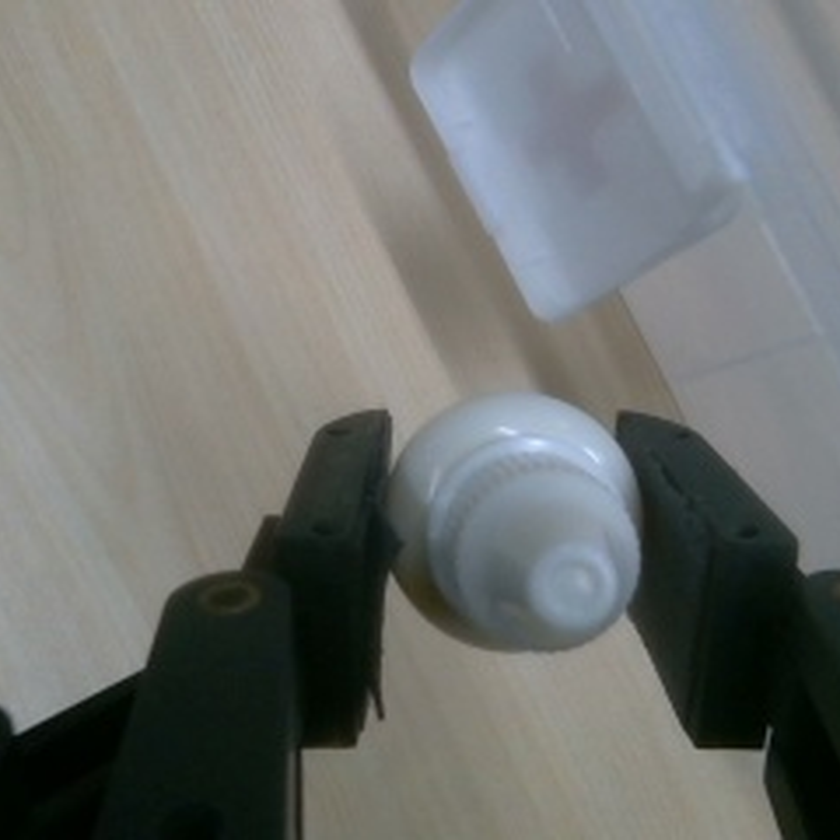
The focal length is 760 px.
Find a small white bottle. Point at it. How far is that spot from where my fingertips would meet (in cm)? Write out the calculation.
Where the fingertips would meet: pixel (489, 464), depth ≈ 11.2 cm
Small white bottle: pixel (516, 505), depth ≈ 7.6 cm
Ahead = object depth - fingertip depth = 7.6 - 11.2 = -3.6 cm
Right of the fingertips ≈ 0.0 cm
Down from the fingertips ≈ 0.2 cm
Total distance = √(ahead² + right² + down²) = √((-3.6)² + 0.0² + 0.2²) = 3.6 cm
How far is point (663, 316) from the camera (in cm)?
22.5
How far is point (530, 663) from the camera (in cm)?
21.8
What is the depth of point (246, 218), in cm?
22.1
